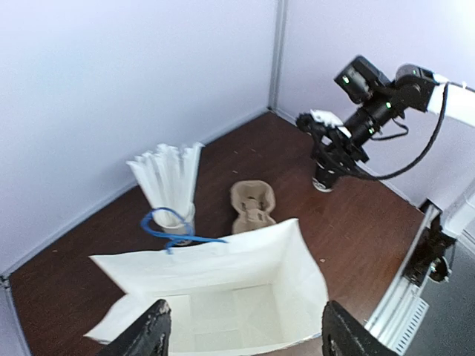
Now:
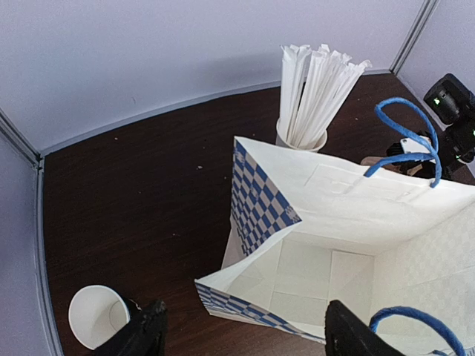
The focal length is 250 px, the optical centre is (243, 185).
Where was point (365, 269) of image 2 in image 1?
[266, 296]
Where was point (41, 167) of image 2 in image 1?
[8, 286]
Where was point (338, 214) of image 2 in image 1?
[192, 273]
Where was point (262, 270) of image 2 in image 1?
[181, 321]
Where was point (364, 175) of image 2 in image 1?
[168, 254]
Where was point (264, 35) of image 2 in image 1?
[137, 134]
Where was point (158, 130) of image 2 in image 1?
[83, 236]
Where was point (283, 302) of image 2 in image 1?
[204, 340]
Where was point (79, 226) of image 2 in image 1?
[49, 324]
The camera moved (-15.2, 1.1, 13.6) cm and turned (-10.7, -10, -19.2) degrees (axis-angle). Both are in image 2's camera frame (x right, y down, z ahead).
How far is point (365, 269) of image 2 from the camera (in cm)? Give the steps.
Match in image 1: (266, 296)
Lens distortion: too large to triangulate
Depth by eye ~ 40.5 cm
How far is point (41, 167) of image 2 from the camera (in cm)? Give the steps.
Match in image 1: (8, 286)
Lens distortion: too large to triangulate
Depth by eye ~ 47.1 cm
